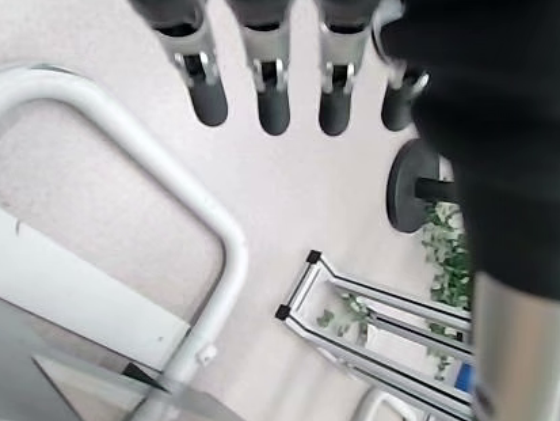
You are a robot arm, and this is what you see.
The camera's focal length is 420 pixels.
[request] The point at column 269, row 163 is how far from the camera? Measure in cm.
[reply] Looks like 97.6 cm.
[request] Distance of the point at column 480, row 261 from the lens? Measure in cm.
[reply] 6.8 cm.
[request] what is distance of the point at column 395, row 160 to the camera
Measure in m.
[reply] I'd say 1.395 m.
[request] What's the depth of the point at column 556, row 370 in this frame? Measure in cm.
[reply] Its depth is about 6.4 cm.
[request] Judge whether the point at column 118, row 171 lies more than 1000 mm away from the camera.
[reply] no
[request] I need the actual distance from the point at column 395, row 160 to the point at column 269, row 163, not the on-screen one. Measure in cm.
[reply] Straight line: 58.6 cm.
